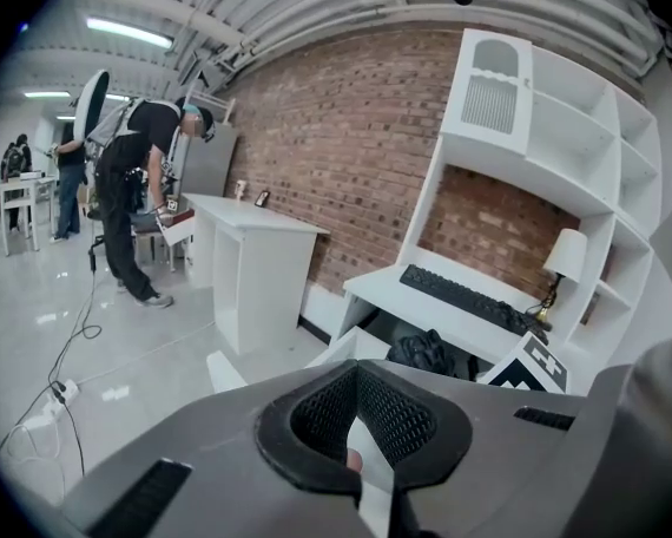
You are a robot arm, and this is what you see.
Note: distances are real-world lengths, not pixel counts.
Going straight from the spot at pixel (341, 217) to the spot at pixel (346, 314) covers 0.841 m.
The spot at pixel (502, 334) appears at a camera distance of 0.281 m.
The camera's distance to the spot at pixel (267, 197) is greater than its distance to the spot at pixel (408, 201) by 0.603 m.
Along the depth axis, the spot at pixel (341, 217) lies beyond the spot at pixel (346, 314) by 0.731 m.
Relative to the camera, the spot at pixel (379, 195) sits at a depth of 0.944 m.
